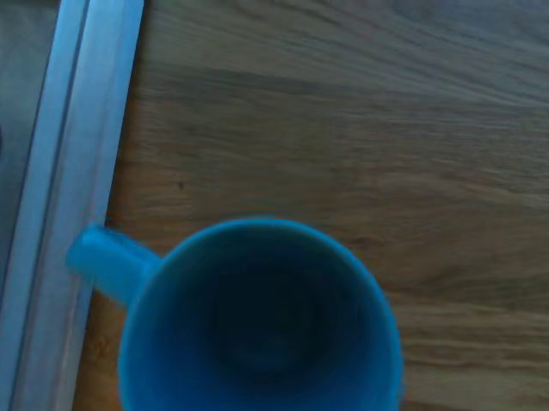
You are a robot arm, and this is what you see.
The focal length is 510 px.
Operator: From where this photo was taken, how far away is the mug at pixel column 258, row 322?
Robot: 0.262m.
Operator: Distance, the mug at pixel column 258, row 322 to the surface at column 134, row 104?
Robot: 0.135m.
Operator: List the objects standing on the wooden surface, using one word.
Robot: Mug
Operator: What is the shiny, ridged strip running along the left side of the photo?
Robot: It looks like a metal edge or rim.
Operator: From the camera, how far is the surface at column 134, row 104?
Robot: 0.284m.
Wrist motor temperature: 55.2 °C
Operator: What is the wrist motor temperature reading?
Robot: The wrist motor temperature is 55.2 °C.
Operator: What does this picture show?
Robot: A blue mug stands on a wooden surface beside a metal edge, seen from above.
